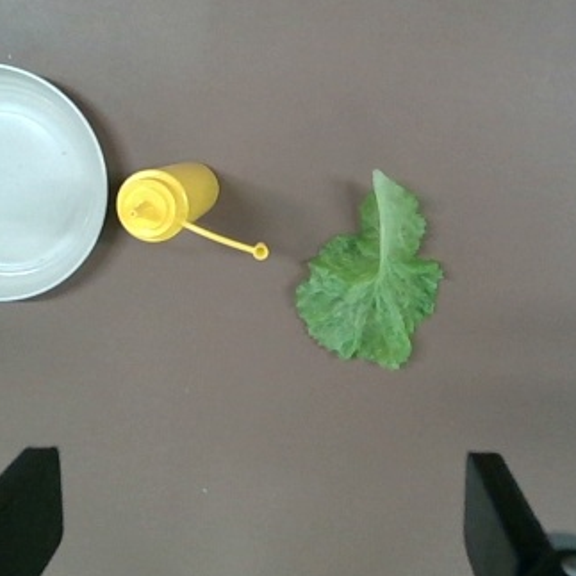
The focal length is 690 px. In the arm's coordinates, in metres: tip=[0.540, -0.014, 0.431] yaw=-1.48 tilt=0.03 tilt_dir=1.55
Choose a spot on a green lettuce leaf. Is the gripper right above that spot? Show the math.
Green lettuce leaf: pixel (368, 277)
Going straight down, the gripper lands at: (312, 229)
Gap right in the picture: about 0.047 m
Gap up in the picture: about -0.037 m
Picture right, in the arm's axes = (cos(yaw), sin(yaw)) = (cos(-1.48), sin(-1.48)) = (0.091, -0.996)
Picture up, in the arm's axes = (-sin(yaw), cos(yaw)) = (0.996, 0.091)
Move = gap right * picture right + gap up * picture up = 0.047 * (0.091, -0.996) + (-0.037) * (0.996, 0.091) = (-0.033, -0.050) m
Goal = tip + move = (0.540, -0.014) + (-0.033, -0.050) = (0.507, -0.064) m
Length of the move = sqrt((-0.033)^2 + (-0.050)^2) = 0.060 m
Lined up (within 0.02 m)? 0.060 >= 0.02, so no
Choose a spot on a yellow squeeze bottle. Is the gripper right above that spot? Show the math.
Yellow squeeze bottle: pixel (164, 202)
Going straight down, the gripper lands at: (312, 229)
Gap right in the picture: about -0.090 m
Gap up in the picture: about 0.038 m
Picture right, in the arm's axes = (cos(yaw), sin(yaw)) = (cos(-1.48), sin(-1.48)) = (0.091, -0.996)
Picture up, in the arm's axes = (-sin(yaw), cos(yaw)) = (0.996, 0.091)
Move = gap right * picture right + gap up * picture up = -0.090 * (0.091, -0.996) + 0.038 * (0.996, 0.091) = (0.030, 0.093) m
Goal = tip + move = (0.540, -0.014) + (0.030, 0.093) = (0.570, 0.079) m
Length of the move = sqrt(0.030^2 + 0.093^2) = 0.098 m
Lined up (within 0.02 m)? 0.098 >= 0.02, so no
